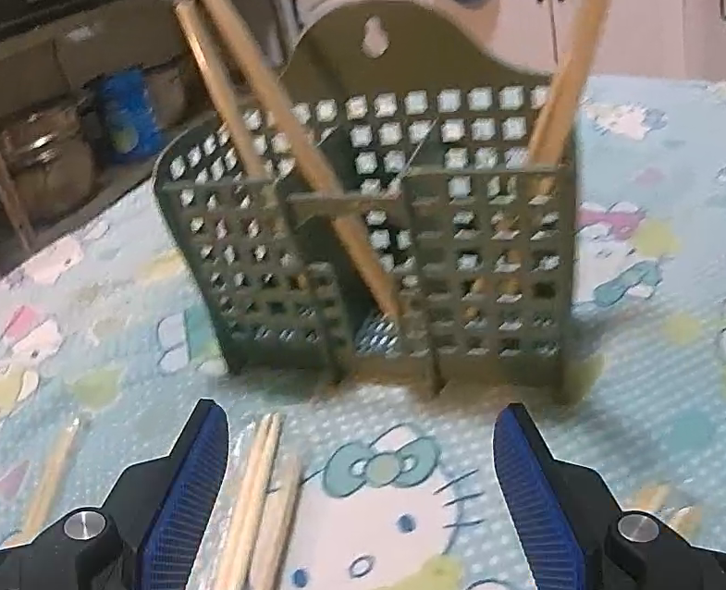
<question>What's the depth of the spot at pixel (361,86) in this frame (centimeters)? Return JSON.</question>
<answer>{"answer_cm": 25.8}</answer>
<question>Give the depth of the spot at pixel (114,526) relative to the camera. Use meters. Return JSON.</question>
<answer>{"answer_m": 0.073}</answer>
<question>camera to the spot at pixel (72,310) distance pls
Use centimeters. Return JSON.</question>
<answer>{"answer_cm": 37.6}</answer>
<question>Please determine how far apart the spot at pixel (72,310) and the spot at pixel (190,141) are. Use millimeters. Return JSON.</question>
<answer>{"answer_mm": 195}</answer>
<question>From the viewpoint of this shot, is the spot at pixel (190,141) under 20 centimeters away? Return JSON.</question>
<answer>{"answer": false}</answer>
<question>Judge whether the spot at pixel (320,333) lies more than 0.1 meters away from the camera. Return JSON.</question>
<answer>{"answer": true}</answer>
